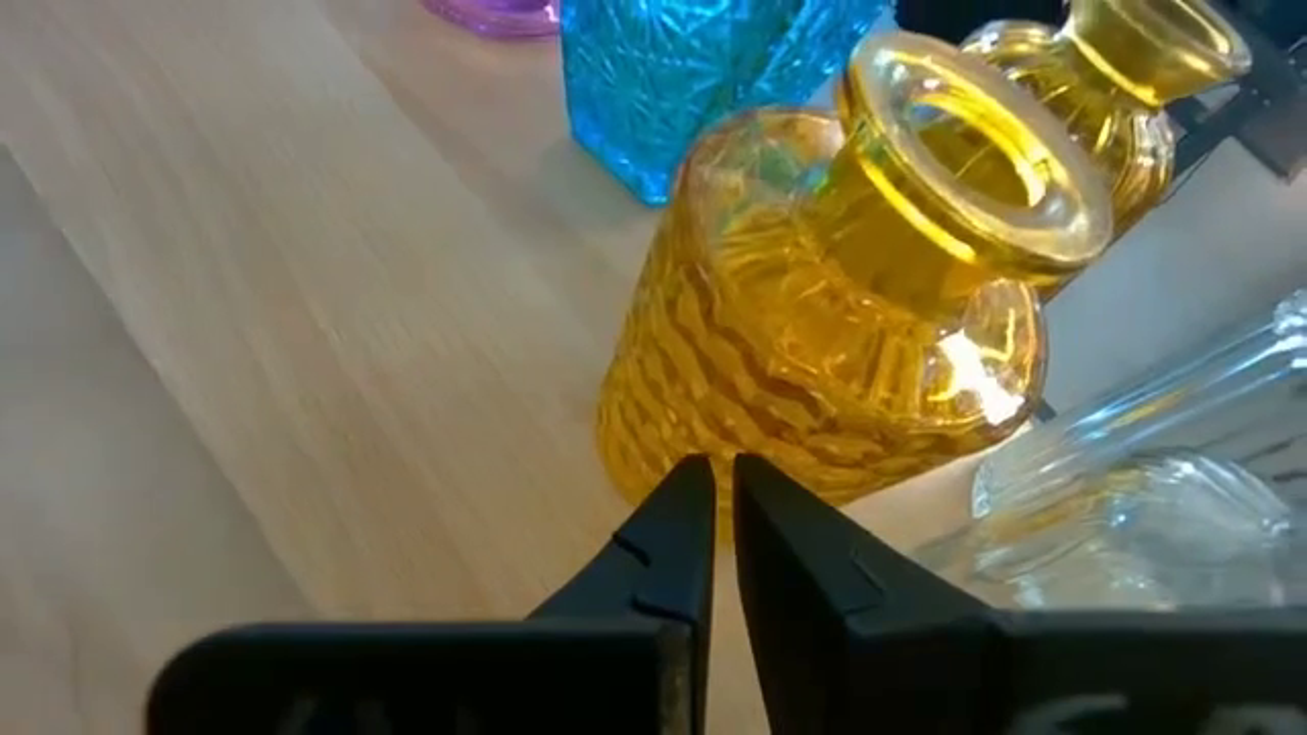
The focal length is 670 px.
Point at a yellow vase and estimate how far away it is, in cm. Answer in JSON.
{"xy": [832, 344], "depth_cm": 10.0}
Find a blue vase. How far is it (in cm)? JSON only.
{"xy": [674, 62], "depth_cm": 16.5}
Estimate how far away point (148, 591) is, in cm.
13.6
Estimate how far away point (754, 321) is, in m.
0.10
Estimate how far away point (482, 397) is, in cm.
15.8
